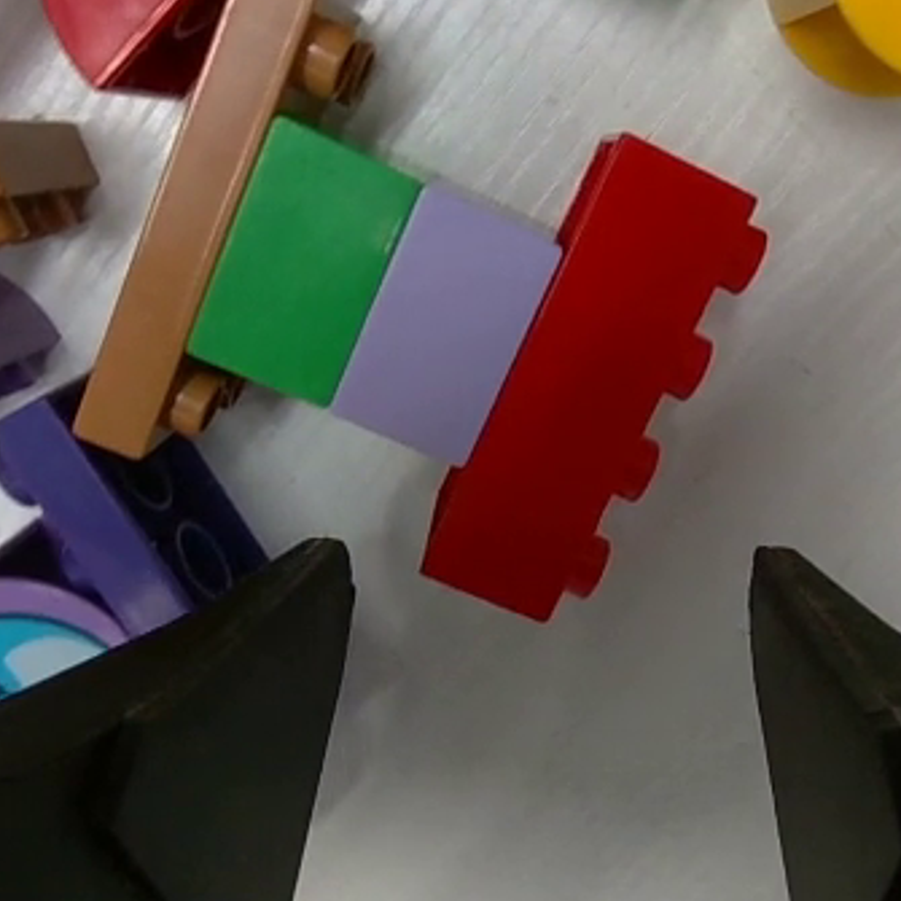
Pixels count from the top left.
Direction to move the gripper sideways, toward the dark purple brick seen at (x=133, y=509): left.
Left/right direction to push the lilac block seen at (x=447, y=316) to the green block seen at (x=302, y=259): left.
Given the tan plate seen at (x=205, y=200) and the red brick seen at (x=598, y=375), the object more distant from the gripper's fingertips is the tan plate.
